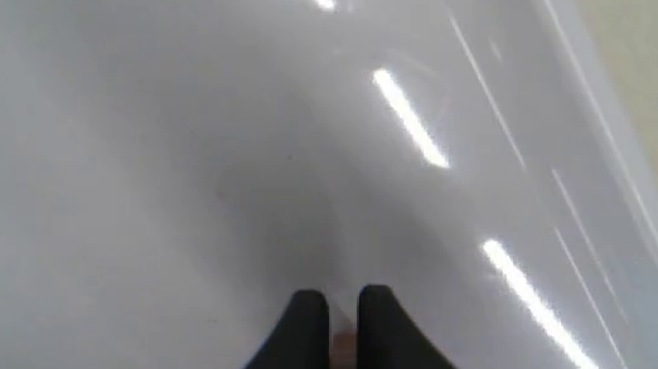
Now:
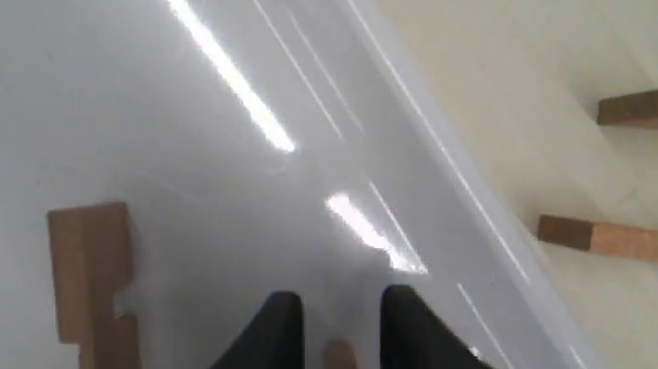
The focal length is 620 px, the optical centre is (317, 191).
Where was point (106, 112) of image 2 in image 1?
[332, 213]
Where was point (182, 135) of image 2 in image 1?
[402, 237]
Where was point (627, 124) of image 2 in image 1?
out of view
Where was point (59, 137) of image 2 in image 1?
[287, 235]
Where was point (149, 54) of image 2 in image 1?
[378, 160]
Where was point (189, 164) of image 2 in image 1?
[407, 264]
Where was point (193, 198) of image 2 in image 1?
[408, 295]
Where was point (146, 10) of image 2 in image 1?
[379, 116]
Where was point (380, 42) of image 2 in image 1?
[615, 157]
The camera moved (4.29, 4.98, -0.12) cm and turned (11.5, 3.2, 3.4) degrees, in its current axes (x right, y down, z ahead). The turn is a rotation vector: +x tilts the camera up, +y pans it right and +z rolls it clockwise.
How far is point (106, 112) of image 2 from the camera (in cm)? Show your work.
Same point in image 1: (332, 213)
Lens distortion: small
Corrected for the turn = (332, 213) rotated by (-11.5, -3.2, -3.4) degrees = (302, 340)
Shift in y = 340 - 112 = 228 px
Pixels from centre = 340 - 191 = 149 px
Depth = (focal length * move down - pixels from centre * move ahead) / shift = (620 * 4.98 - 149 * (-0.12)) / 228 = (3087.6 - (-17.88)) / 228 = 3105.48 / 228 = 13.6 cm
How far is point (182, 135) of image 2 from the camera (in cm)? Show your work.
Same point in image 1: (402, 237)
Lens distortion: small
Corrected for the turn = (402, 237) rotated by (-11.5, -3.2, -3.4) degrees = (376, 361)
Shift in y = 361 - 135 = 226 px
Pixels from centre = 361 - 191 = 170 px
Depth = (focal length * move down - pixels from centre * move ahead) / shift = (620 * 4.98 - 170 * (-0.12)) / 226 = (3087.6 - (-20.4)) / 226 = 3108 / 226 = 13.8 cm
